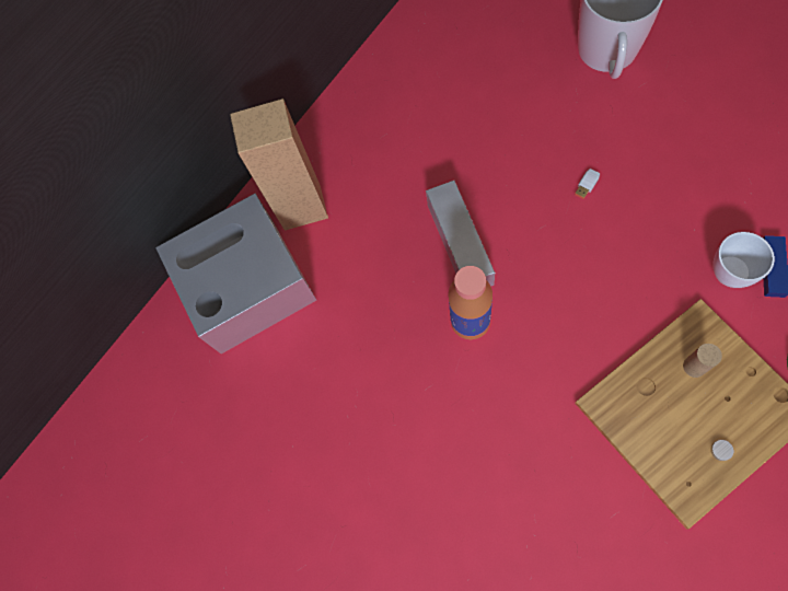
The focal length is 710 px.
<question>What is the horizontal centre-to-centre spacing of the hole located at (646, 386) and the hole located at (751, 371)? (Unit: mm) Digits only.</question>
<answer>110</answer>
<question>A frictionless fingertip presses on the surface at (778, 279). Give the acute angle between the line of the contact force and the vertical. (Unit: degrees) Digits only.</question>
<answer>0</answer>
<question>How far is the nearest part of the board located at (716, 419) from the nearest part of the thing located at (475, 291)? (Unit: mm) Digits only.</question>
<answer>122</answer>
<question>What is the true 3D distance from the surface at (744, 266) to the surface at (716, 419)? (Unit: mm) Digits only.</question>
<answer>180</answer>
